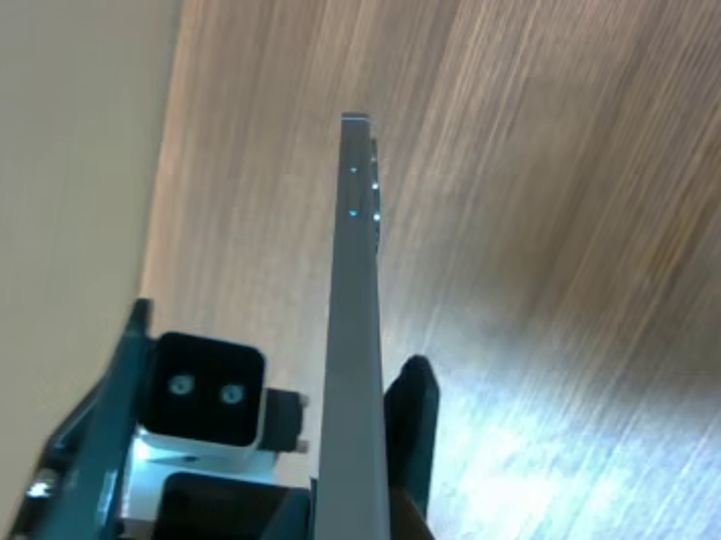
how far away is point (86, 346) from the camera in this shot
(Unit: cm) I'd estimate 58.4 cm.
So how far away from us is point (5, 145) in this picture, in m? Close to 0.449 m.
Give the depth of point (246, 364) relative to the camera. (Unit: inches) Estimated at 9.8 in.
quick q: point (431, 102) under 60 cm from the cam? Yes
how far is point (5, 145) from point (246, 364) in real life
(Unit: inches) About 12.2 in.
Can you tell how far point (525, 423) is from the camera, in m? 0.368 m from the camera.
